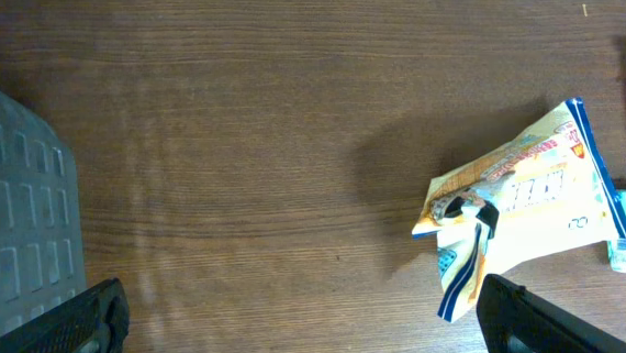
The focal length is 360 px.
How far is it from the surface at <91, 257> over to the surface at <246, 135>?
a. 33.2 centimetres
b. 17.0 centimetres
b. 17.0 centimetres
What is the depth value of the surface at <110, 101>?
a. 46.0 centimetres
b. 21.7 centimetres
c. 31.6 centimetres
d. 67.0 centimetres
c. 31.6 centimetres
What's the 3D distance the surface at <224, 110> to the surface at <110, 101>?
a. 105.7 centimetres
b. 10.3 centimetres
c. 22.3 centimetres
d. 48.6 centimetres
b. 10.3 centimetres
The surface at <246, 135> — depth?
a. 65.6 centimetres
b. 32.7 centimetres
b. 32.7 centimetres
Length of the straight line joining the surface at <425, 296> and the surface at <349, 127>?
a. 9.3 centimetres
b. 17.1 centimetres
b. 17.1 centimetres
